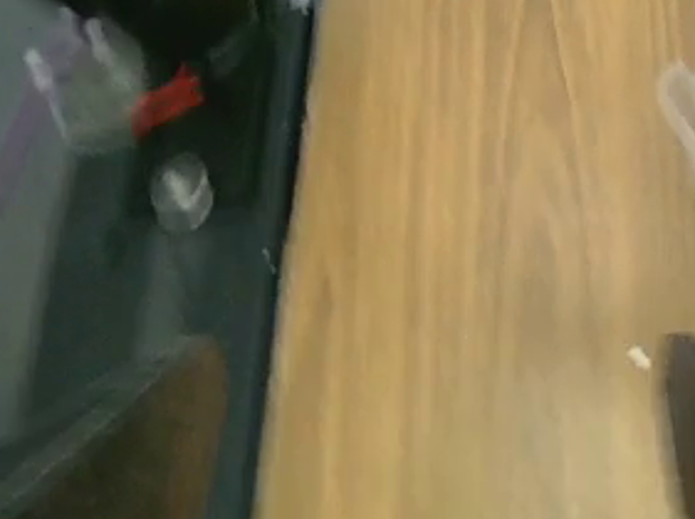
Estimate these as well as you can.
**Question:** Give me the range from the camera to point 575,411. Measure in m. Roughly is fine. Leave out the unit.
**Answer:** 0.33

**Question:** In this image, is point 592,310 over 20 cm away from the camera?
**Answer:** yes

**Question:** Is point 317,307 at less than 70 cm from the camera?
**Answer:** yes

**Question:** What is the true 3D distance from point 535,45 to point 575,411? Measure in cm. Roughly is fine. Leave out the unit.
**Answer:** 15

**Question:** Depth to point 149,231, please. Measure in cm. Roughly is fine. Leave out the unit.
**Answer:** 45

